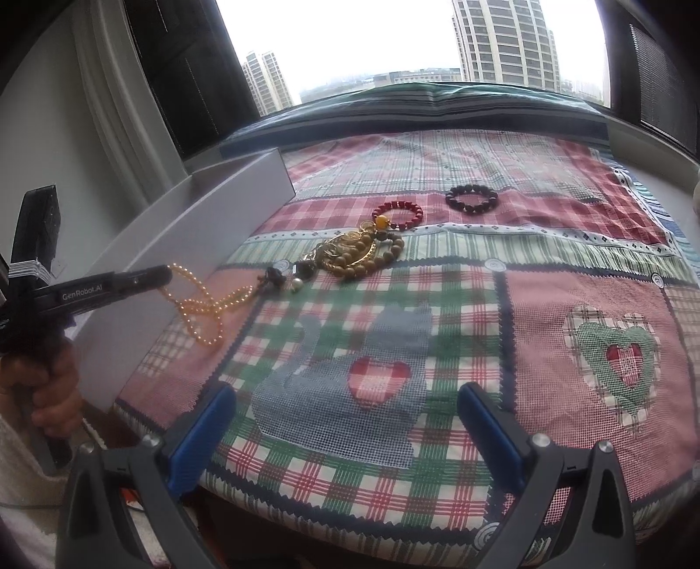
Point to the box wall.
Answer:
[175,271]

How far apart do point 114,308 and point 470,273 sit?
0.397 metres

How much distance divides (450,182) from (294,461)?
0.417m

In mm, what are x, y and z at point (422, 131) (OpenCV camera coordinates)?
(186, -411, 536)

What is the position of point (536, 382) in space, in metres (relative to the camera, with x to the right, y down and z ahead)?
(0.138, 0.058, 0.152)

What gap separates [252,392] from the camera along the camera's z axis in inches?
8.13

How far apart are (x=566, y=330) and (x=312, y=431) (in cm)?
21.8

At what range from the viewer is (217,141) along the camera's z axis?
0.801m

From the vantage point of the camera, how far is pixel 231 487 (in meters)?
0.155

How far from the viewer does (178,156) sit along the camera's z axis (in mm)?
736

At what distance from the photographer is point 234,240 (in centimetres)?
38.1

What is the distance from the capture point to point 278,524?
139 mm

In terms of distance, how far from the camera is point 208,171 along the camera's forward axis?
50.2 centimetres

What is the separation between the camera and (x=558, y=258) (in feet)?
0.714

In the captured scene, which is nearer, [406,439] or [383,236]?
[406,439]

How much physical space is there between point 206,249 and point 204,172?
31.1 centimetres

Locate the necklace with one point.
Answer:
(205, 307)

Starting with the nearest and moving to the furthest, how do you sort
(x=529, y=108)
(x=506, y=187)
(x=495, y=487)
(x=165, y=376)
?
(x=495, y=487)
(x=165, y=376)
(x=506, y=187)
(x=529, y=108)
